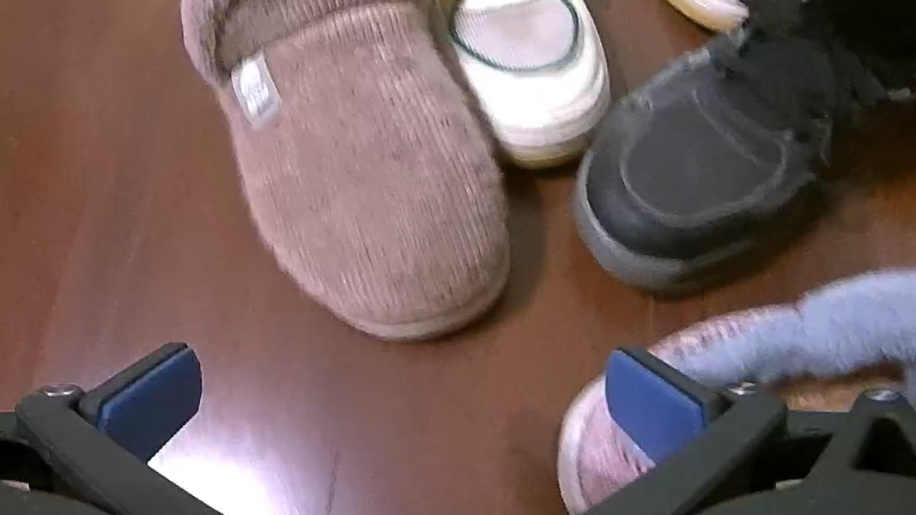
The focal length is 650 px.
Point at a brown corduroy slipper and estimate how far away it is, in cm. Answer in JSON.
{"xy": [346, 123], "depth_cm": 29.0}
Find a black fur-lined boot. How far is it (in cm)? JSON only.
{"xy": [732, 131], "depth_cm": 25.2}
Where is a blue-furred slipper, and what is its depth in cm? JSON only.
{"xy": [835, 372], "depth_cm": 16.7}
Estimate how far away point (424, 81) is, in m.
0.29
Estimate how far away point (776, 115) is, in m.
0.24
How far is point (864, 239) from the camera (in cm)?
30.7
